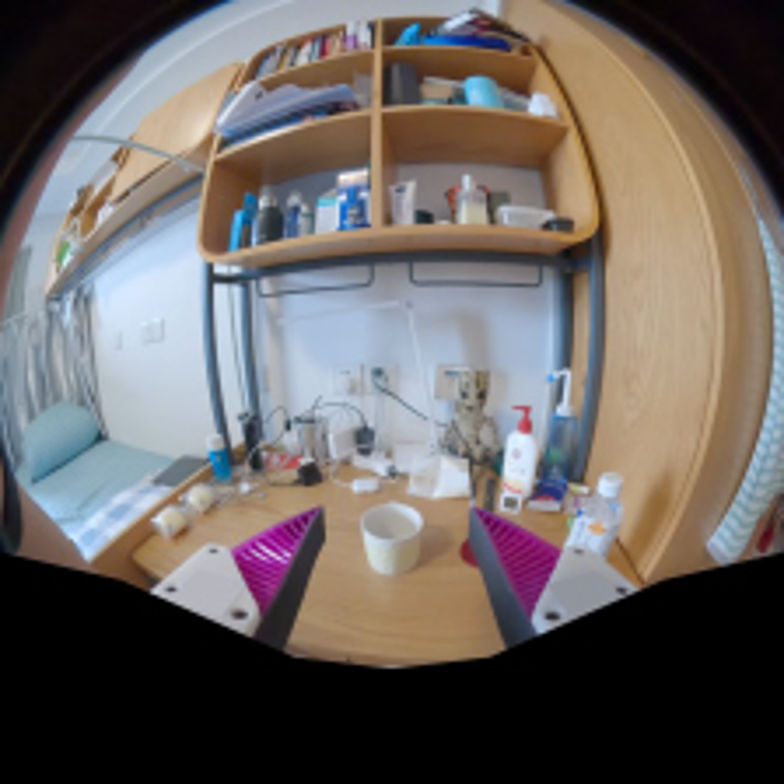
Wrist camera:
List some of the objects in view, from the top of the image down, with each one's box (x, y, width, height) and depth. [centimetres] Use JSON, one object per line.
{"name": "wooden shelf", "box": [214, 112, 157, 74], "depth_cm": 50.3}
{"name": "clear plastic bottle", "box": [455, 175, 35, 49], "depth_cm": 43.9}
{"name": "blue bottle", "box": [284, 192, 17, 46], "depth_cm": 52.7}
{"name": "white plastic container", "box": [494, 203, 62, 25], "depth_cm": 42.9}
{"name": "clear plastic bottle", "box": [298, 203, 17, 35], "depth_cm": 52.8}
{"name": "wooden shelf", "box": [203, 224, 371, 46], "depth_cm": 47.6}
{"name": "beige figurine", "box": [444, 371, 56, 95], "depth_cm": 66.6}
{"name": "blue bottle", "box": [542, 371, 36, 109], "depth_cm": 57.6}
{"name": "white plastic container", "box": [500, 406, 39, 108], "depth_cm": 55.1}
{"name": "blue bottle", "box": [206, 434, 25, 49], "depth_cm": 59.4}
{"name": "clear plastic bottle", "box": [567, 472, 56, 84], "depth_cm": 24.5}
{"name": "white cup", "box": [360, 504, 64, 70], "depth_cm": 45.5}

